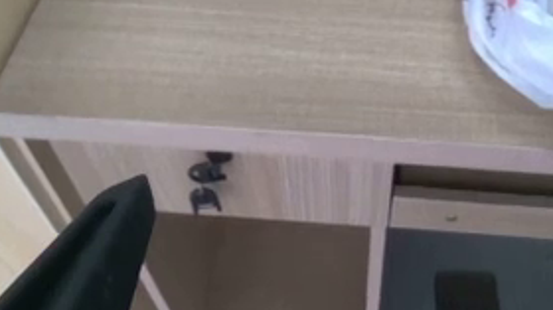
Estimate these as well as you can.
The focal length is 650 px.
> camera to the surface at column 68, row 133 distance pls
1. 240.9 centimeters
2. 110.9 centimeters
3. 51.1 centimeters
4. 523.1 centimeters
3. 51.1 centimeters
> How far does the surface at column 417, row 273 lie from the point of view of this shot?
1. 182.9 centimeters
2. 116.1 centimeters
2. 116.1 centimeters
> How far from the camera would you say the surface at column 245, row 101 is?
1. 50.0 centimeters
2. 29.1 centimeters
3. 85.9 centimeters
1. 50.0 centimeters
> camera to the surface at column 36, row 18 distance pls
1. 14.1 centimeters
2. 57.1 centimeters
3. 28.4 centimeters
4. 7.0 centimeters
2. 57.1 centimeters
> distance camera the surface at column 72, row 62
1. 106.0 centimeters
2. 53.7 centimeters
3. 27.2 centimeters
2. 53.7 centimeters
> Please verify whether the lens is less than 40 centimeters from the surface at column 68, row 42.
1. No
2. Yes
1. No
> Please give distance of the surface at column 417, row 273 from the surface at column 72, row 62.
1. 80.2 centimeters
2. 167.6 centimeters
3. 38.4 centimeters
1. 80.2 centimeters
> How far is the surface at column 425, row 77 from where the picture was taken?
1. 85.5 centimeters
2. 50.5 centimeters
2. 50.5 centimeters
